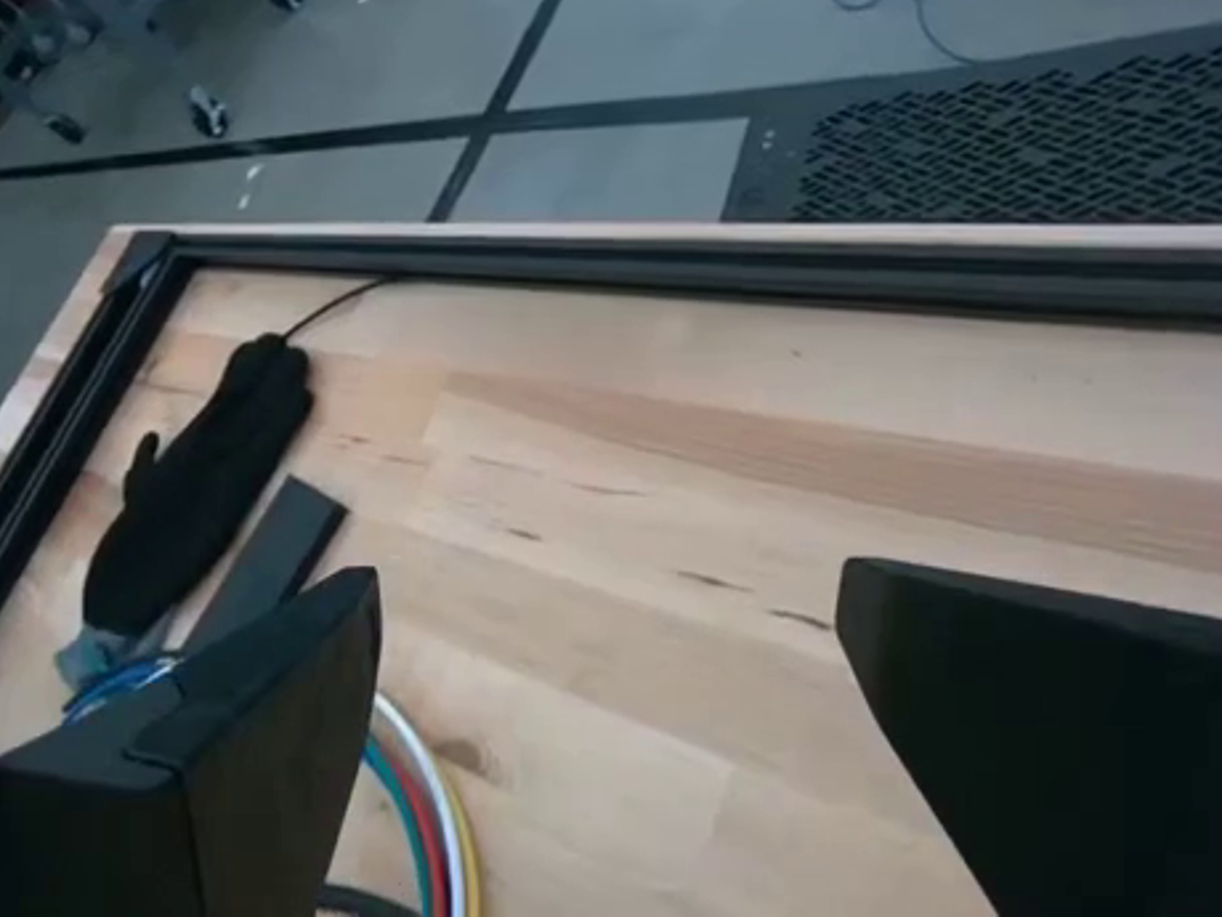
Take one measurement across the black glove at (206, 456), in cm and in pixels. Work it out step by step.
Actual size: about 20.6 cm
Opposite edges: (103, 628), (279, 337)
Apparent size = sqrt((279 - 103)^2 + (628 - 337)^2) = 340 px
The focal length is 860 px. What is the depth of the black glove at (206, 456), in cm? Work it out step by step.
Distance from the camera = focal length * actual size / apparent size = 860 * 20.6 / 340 = 52.1 cm
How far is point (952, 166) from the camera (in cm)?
67.0
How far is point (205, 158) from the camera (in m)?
2.731
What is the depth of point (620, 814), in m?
0.310
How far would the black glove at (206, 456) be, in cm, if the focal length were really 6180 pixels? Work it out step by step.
Distance from the camera = focal length * actual size / apparent size = 6180 * 20.6 / 340 = 374.4 cm
